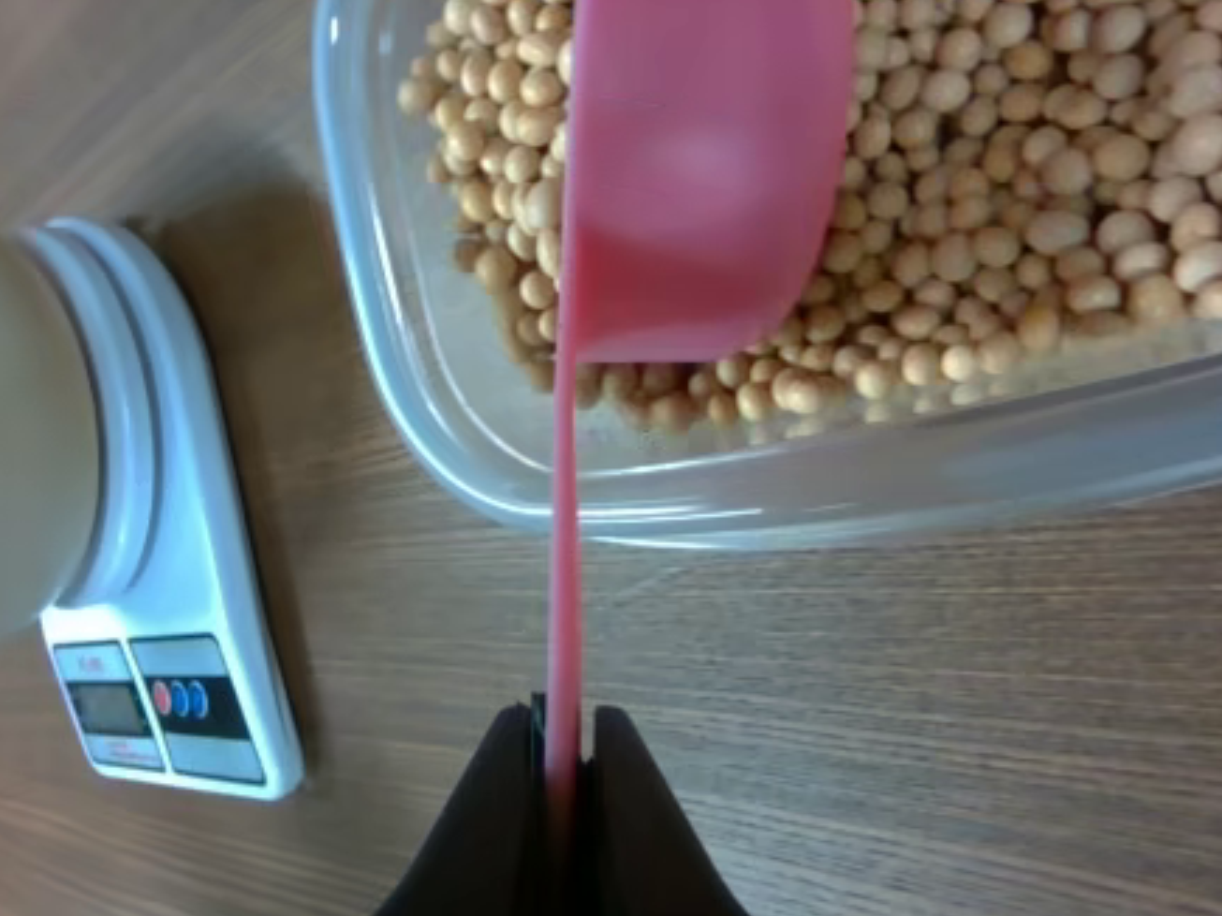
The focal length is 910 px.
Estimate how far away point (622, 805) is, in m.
0.070
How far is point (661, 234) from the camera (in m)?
0.118
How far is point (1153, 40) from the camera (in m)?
0.117
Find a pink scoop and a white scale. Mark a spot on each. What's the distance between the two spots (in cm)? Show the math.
Pink scoop: pixel (709, 85), depth ≈ 11.3 cm
White scale: pixel (161, 647), depth ≈ 32.6 cm
Gap across the image ≈ 20.5 cm
Depth gap = 32.6 − 11.3 = 21.3 cm
Distance = √(gap across the image² + depth gap²) = √(20.5² + 21.3²) = 29.6 cm
